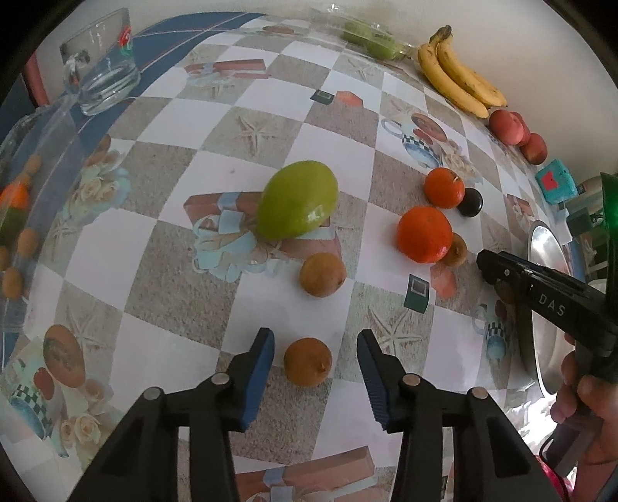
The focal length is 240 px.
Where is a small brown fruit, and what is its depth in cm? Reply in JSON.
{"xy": [308, 362], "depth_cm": 11.0}
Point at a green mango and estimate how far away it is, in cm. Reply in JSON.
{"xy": [297, 205], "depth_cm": 11.8}
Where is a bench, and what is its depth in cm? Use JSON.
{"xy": [162, 162], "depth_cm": 13.7}
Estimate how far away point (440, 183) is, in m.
0.163
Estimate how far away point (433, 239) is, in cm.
13.7
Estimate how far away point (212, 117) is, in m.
0.156
